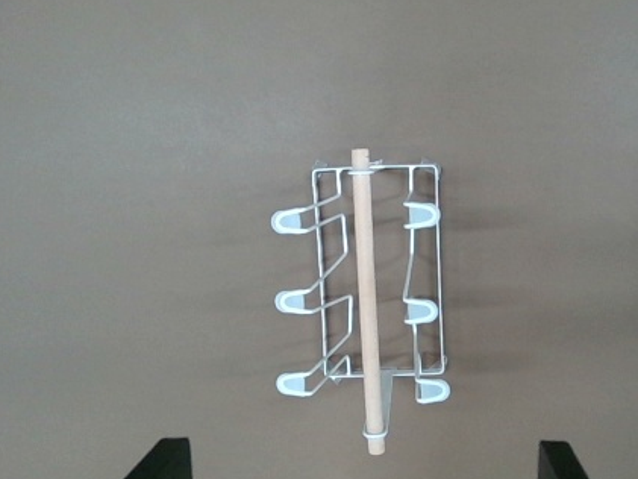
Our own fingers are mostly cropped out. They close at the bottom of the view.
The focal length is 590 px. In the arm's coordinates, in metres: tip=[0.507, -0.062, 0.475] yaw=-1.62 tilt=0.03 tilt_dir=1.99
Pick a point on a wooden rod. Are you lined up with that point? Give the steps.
Wooden rod: at (361, 155)
Going straight down, the gripper lands at: (406, 265)
Offset right in the picture ≈ -0.028 m
Offset up in the picture ≈ 0.107 m
Picture right, in the arm's axes = (cos(yaw), sin(yaw)) = (cos(-1.62), sin(-1.62)) = (-0.049, -0.999)
Picture up, in the arm's axes = (-sin(yaw), cos(yaw)) = (0.999, -0.049)
Move = offset right × picture right + offset up × picture up = -0.028 × (-0.049, -0.999) + 0.107 × (0.999, -0.049) = (0.108, 0.023) m
Goal = tip + move = (0.507, -0.062) + (0.108, 0.023) = (0.615, -0.039) m
Distance to move = √(0.108² + 0.023²) = 0.110 m
Lined up (within 0.02 m)? 0.110 ≥ 0.02, so no
